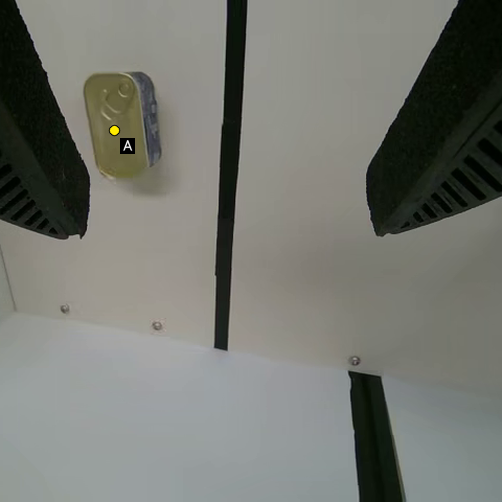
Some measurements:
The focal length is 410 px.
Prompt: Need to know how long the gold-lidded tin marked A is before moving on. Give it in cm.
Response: Around 9.7 centimetres long.

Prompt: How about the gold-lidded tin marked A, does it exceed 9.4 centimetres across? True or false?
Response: False.

